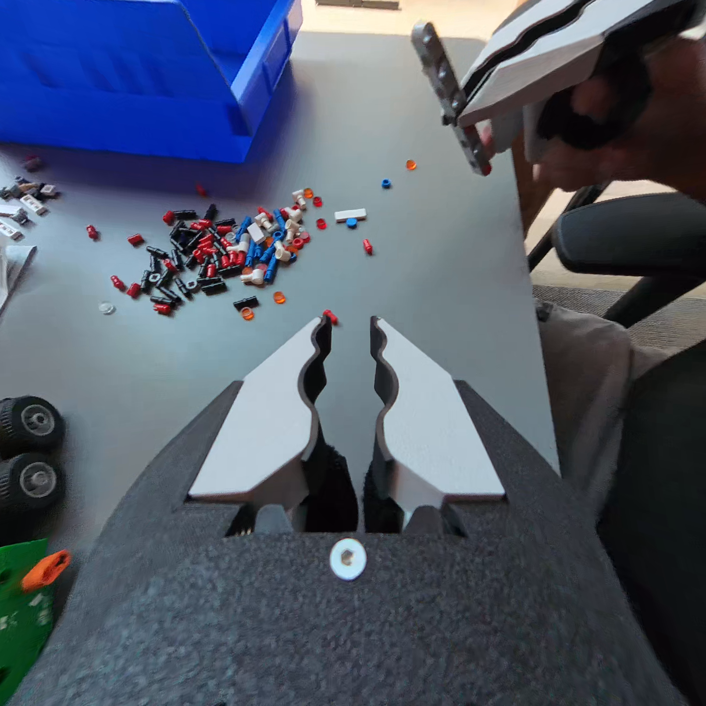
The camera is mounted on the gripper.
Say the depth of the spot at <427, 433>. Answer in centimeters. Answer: 7.7 cm
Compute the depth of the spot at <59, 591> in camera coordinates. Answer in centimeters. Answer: 14.3 cm
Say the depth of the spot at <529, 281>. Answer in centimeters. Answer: 21.1 cm
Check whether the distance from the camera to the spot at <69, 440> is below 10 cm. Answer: Nope
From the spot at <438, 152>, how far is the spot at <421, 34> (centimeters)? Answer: 16.3 cm
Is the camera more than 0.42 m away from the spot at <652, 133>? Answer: Nope
